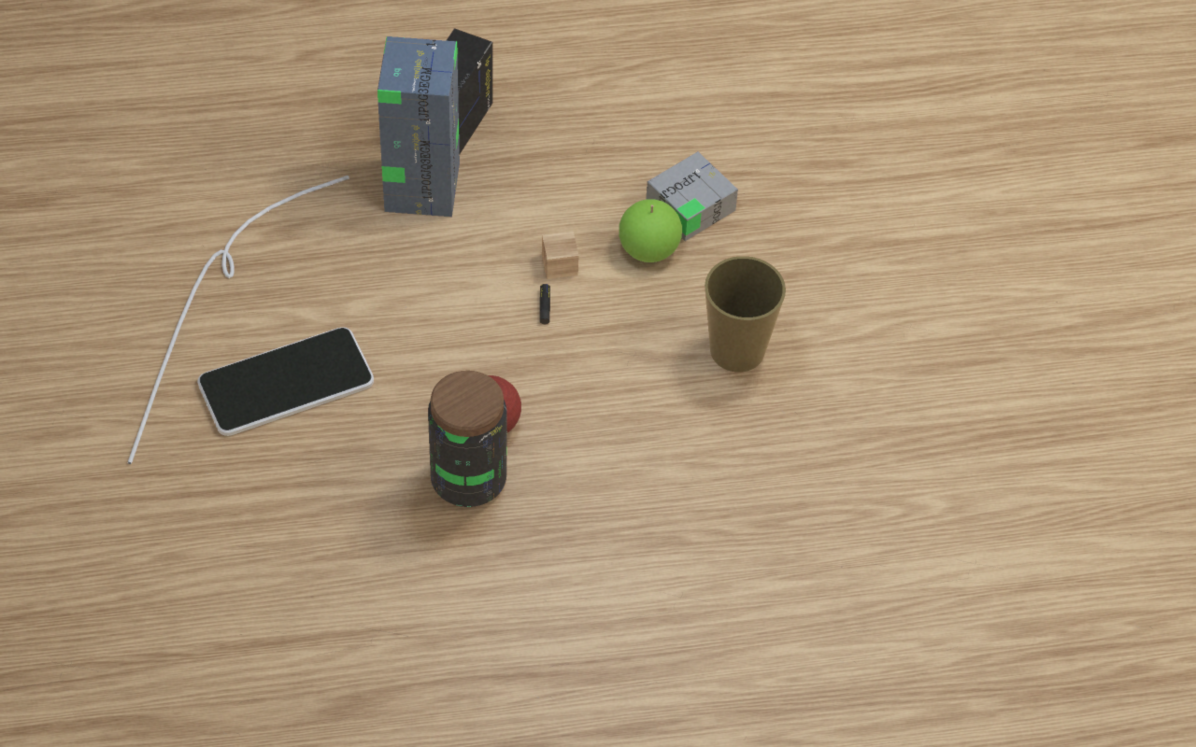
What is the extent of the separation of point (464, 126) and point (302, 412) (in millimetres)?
375

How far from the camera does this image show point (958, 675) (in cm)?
231.1

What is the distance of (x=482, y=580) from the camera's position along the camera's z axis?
2355 mm

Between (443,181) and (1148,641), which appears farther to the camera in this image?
(443,181)

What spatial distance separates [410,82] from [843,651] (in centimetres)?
68.9

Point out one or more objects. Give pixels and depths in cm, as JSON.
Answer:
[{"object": "phone", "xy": [285, 381], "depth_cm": 247.1}, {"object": "battery", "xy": [545, 303], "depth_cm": 253.3}]

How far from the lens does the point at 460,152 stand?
2.657 metres

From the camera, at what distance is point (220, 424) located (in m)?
2.439

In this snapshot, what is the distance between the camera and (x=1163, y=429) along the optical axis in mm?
2479

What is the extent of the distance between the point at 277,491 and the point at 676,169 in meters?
0.542

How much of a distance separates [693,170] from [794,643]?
21.41 inches

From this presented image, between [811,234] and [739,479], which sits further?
[811,234]

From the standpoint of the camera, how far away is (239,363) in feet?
8.142

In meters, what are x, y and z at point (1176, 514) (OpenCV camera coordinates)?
(0.552, 0.135, 2.421)

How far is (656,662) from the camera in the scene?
2309mm

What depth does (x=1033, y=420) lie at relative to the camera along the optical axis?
2.480 meters

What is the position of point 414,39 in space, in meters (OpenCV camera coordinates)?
(-0.181, -0.329, 2.500)
